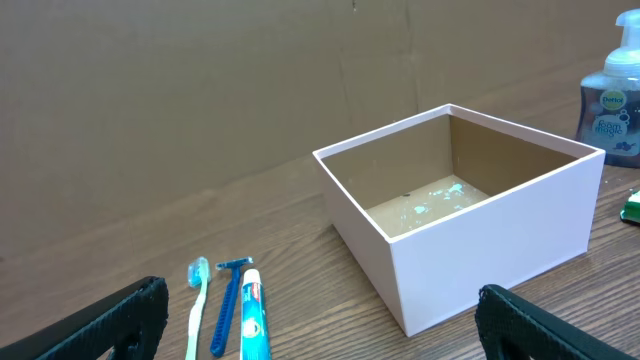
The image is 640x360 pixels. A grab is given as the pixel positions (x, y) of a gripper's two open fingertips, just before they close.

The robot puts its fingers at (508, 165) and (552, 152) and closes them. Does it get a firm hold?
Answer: Yes

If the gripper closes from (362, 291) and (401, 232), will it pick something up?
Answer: Yes

